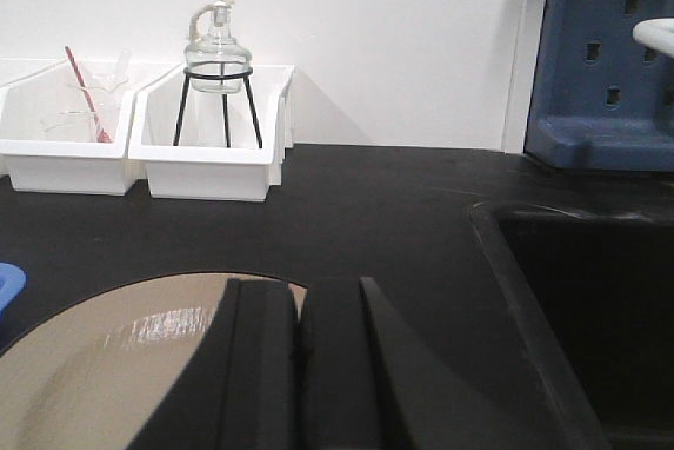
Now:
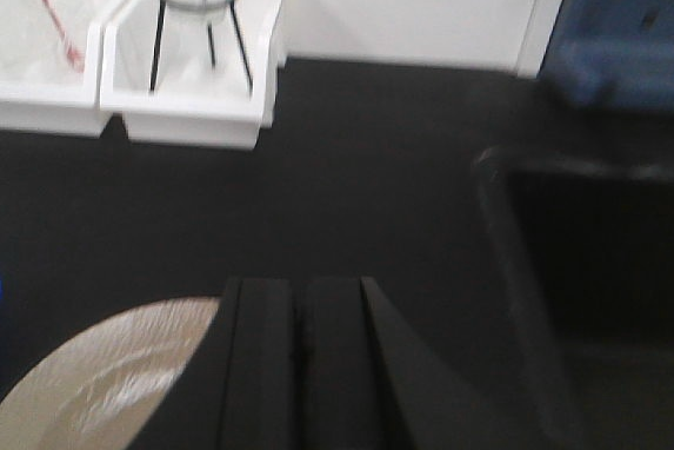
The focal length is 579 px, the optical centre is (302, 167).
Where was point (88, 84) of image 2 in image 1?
[119, 140]
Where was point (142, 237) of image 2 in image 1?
[160, 260]
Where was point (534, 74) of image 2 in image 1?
[520, 150]
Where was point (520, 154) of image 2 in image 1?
[510, 203]
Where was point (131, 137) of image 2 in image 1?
[153, 194]
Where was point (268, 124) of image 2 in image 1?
[277, 182]
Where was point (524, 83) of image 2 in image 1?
[510, 156]
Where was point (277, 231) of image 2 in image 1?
[285, 254]
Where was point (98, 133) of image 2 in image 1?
[123, 192]
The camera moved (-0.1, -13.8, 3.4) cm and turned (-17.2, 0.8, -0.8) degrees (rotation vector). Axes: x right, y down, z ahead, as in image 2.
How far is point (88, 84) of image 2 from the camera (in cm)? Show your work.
Match in image 1: (119, 140)
Lens distortion: small
Corrected for the turn = (119, 140) rotated by (17.2, -0.8, 0.8) degrees = (100, -46)
Parallax in y = -46 - 84 = -130 px
Pixels from centre = -46 - 167 = -213 px
Depth = (focal length * move down - pixels from centre * move ahead) / parallax = (579 * (-13.8) - (-213) * 3.4) / (-130) = (-7990.2 - (-724.2)) / (-130) = -7266 / (-130) = 55.9 cm
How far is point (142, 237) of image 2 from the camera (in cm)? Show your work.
Match in image 1: (160, 260)
Lens distortion: small
Corrected for the turn = (160, 260) rotated by (17.2, -0.8, 0.8) degrees = (152, 83)
Parallax in y = 83 - 237 = -154 px
Pixels from centre = 83 - 167 = -84 px
Depth = (focal length * move down - pixels from centre * move ahead) / parallax = (579 * (-13.8) - (-84) * 3.4) / (-154) = (-7990.2 - (-285.6)) / (-154) = -7704.6 / (-154) = 50.0 cm
